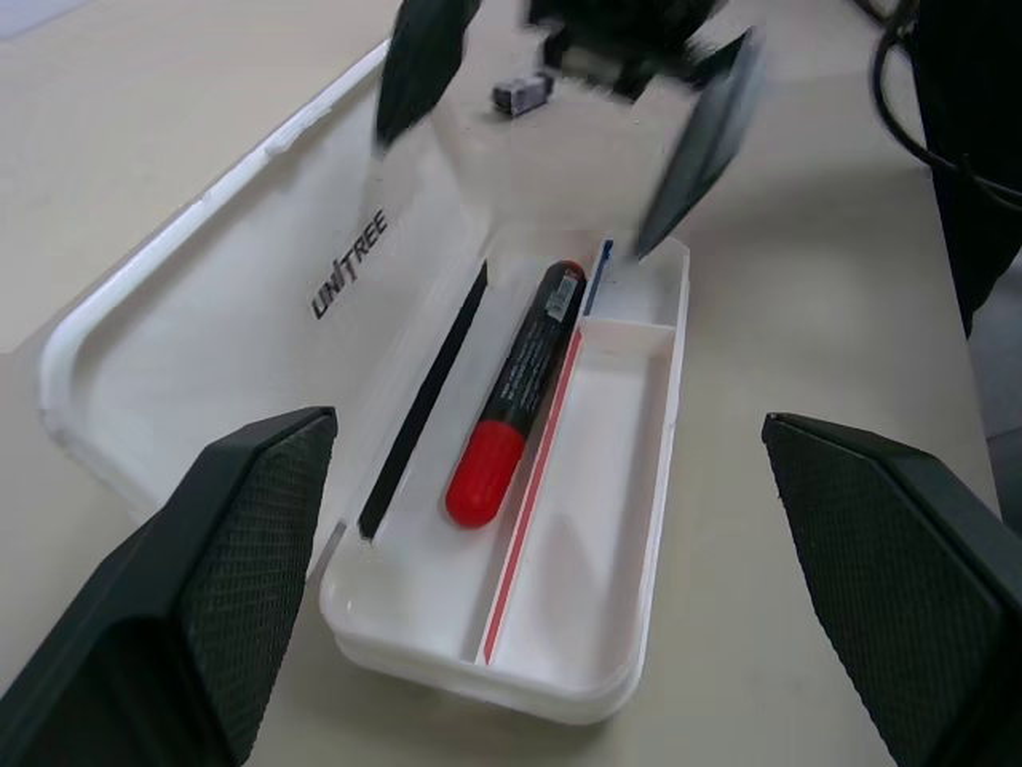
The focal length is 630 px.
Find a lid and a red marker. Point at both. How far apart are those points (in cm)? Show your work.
Lid: pixel (310, 283), depth ≈ 18.7 cm
Red marker: pixel (484, 472), depth ≈ 20.0 cm
Gap across the image ≈ 7.8 cm
Depth gap = 20.0 − 18.7 = 1.3 cm
Distance = √(gap across the image² + depth gap²) = √(7.8² + 1.3²) = 7.9 cm
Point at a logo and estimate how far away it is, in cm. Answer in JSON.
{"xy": [345, 272], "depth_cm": 20.6}
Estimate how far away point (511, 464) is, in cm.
20.7
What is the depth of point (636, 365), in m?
0.239
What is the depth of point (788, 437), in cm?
9.6
